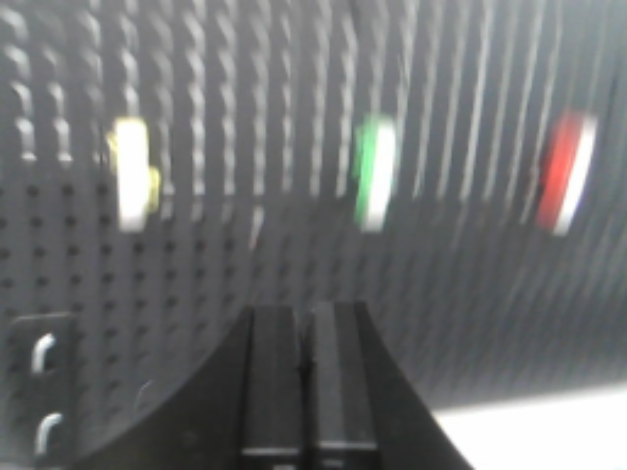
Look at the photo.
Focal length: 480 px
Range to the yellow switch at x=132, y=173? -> 24.1 cm
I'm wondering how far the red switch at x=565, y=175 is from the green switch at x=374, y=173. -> 15.0 cm
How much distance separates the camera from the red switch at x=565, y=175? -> 33.2 cm
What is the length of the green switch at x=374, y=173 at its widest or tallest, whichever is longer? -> 7.5 cm
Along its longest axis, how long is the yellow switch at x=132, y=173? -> 6.0 cm
